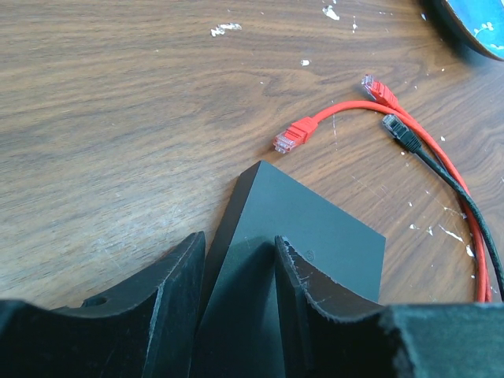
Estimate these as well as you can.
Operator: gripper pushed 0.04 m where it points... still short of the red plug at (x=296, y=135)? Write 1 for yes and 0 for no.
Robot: 1
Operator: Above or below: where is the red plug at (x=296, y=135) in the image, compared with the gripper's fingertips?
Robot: above
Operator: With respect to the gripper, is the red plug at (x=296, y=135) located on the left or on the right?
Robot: right
